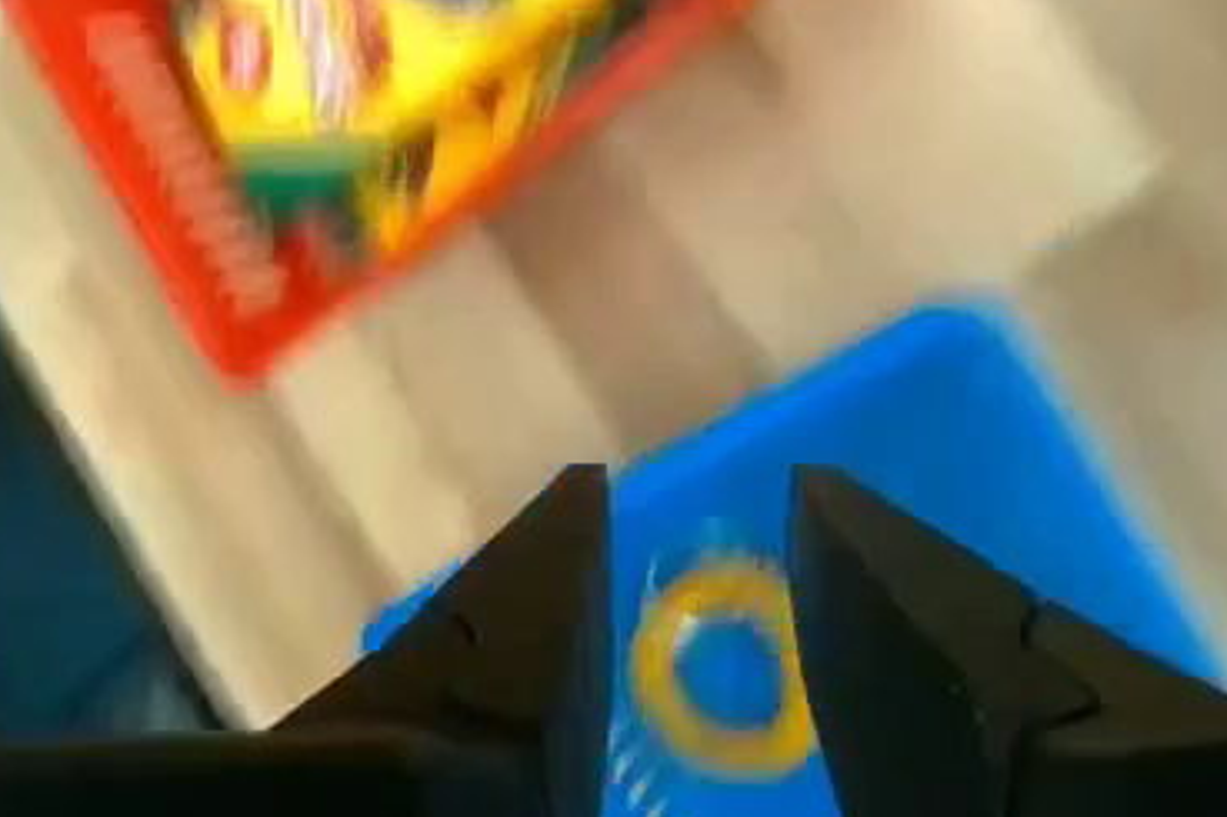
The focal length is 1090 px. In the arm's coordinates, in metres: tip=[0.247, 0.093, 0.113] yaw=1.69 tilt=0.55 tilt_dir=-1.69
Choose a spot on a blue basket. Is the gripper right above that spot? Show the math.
Blue basket: at (921, 411)
Where the gripper would land: (913, 351)
Offset right in the picture ~ -0.011 m
Offset up in the picture ~ -0.027 m
Picture right, in the arm's axes = (cos(yaw), sin(yaw)) = (cos(1.69), sin(1.69)) = (-0.119, 0.993)
Picture up, in the arm's axes = (-sin(yaw), cos(yaw)) = (-0.993, -0.119)
Move = offset right * picture right + offset up * picture up = -0.011 * (-0.119, 0.993) + (-0.027) * (-0.993, -0.119) = (0.028, -0.008) m
Goal = tip + move = (0.247, 0.093) + (0.028, -0.008) = (0.275, 0.085) m
Distance to move = sqrt(0.028**2 + (-0.008)**2) = 0.029 m
Lined up (within 0.02 m)? 0.029 >= 0.02, so no
